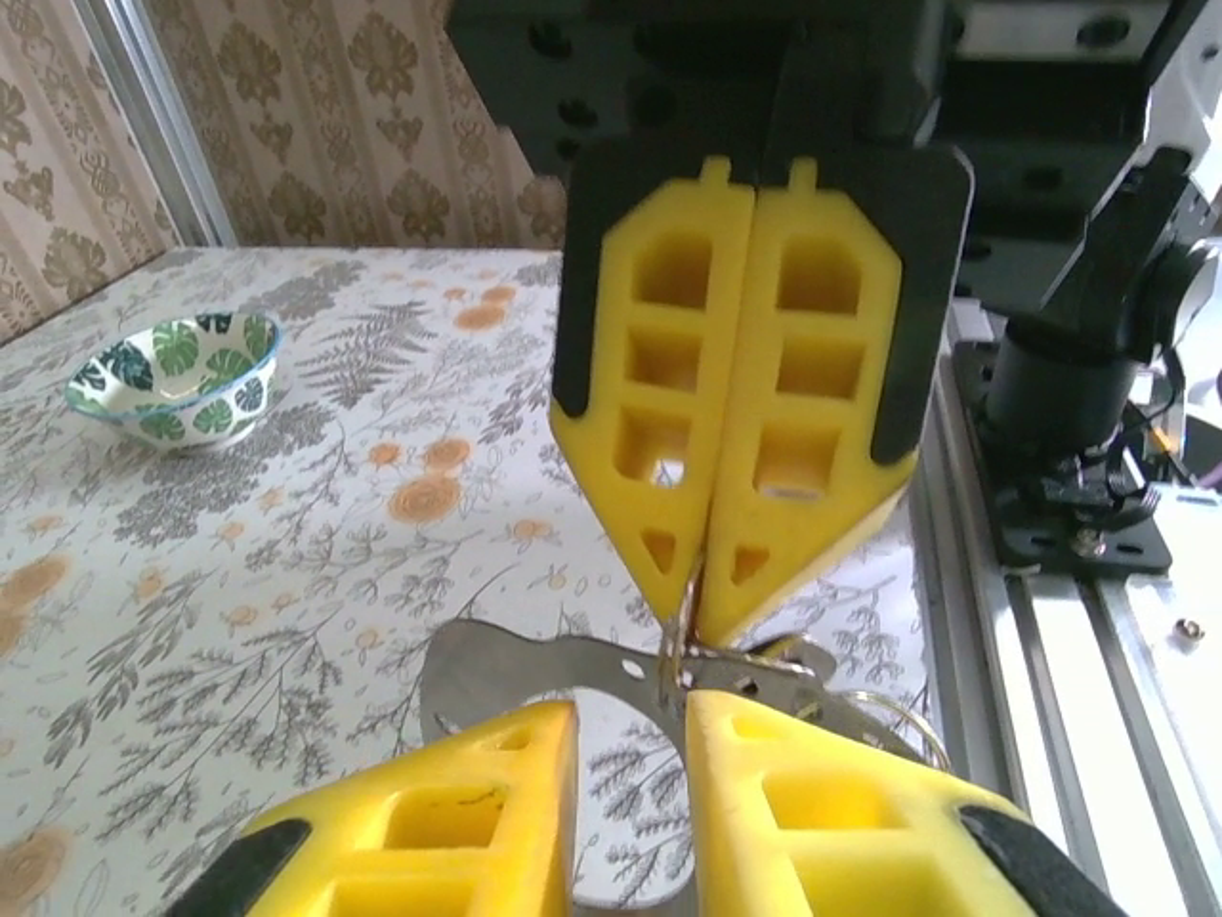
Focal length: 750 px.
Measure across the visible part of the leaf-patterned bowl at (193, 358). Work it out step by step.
Actual size ≈ 11.6 cm
Edges: (65, 391), (272, 375)
Size in the image = √((272 - 65)² + (391 - 375)²) = 208 px
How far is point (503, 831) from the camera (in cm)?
6.3
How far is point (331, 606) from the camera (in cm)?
35.0
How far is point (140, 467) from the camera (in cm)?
45.5
